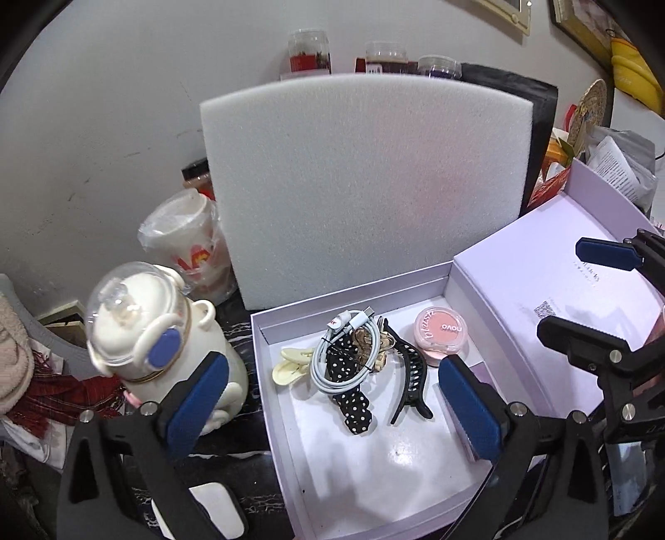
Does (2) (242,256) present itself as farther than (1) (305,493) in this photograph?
Yes

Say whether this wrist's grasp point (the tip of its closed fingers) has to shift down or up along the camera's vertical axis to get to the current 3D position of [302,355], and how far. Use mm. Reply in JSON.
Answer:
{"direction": "down", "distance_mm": 28}

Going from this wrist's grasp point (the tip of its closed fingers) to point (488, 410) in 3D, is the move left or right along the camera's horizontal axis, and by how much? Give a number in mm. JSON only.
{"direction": "right", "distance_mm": 52}

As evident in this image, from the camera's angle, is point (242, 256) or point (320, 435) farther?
point (242, 256)

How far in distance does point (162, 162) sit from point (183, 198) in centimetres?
19.3

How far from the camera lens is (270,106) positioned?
181mm

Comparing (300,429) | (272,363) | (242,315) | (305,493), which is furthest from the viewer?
(242,315)

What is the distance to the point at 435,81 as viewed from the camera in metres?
0.162

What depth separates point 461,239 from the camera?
260mm

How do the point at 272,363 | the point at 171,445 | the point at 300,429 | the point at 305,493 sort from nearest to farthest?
the point at 171,445
the point at 305,493
the point at 300,429
the point at 272,363

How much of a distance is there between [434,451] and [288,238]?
250 millimetres

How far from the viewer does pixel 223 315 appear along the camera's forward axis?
1.002 feet

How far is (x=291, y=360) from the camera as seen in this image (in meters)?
0.198

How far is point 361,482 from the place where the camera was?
0.166 m

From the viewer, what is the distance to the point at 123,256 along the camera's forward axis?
433 millimetres

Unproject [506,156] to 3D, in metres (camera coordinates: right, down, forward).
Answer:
(0.187, -0.133, 0.201)

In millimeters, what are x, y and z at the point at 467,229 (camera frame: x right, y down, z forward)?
(153, -58, 253)

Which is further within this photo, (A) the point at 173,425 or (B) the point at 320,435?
(B) the point at 320,435

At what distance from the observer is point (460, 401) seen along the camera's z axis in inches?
3.28

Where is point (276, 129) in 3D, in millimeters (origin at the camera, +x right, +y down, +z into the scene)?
(-49, -135, 194)

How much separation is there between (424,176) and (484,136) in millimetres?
82

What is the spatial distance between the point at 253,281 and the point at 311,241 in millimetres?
82

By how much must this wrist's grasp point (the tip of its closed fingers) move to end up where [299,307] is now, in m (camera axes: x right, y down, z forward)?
(-0.030, -0.010, 0.109)

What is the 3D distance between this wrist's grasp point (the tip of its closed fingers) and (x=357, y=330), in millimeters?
101

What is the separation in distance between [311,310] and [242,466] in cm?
17.0

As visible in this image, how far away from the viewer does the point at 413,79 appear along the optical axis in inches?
6.46

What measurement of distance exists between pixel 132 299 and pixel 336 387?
163 mm
